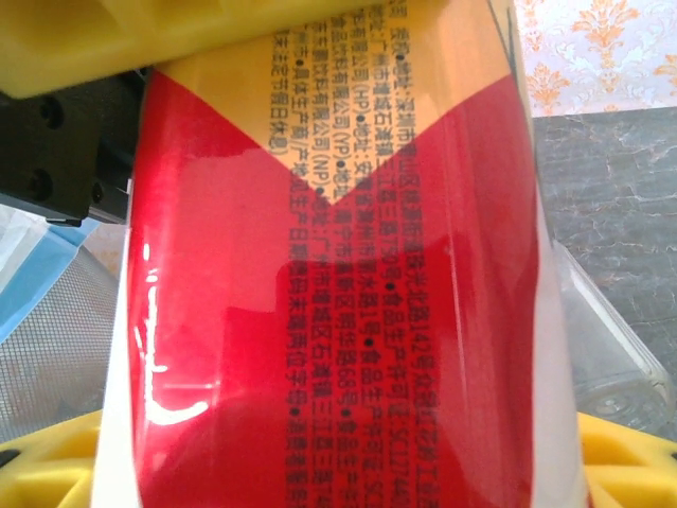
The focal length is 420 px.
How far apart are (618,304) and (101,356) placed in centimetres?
45.5

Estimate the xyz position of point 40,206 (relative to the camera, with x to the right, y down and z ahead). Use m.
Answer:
(-0.058, -0.009, 0.080)

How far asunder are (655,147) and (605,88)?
0.106 meters

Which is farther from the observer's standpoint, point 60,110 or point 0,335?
point 0,335

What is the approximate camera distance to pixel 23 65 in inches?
1.81

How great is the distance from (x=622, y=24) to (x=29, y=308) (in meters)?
0.599

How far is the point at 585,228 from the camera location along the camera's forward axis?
366 millimetres

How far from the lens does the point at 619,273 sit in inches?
12.61

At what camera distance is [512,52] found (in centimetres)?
6.1

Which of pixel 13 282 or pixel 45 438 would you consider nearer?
pixel 45 438

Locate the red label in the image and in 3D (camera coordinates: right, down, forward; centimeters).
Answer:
[339,319], at (0.0, 0.8, 5.2)

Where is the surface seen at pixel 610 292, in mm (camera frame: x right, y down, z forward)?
(209, 29, 312)

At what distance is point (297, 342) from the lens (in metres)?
0.051

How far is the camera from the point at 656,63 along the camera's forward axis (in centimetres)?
41.2

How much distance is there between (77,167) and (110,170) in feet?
0.119

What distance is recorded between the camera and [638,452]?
0.205 ft

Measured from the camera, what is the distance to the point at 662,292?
294 millimetres

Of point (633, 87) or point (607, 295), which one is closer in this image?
point (607, 295)
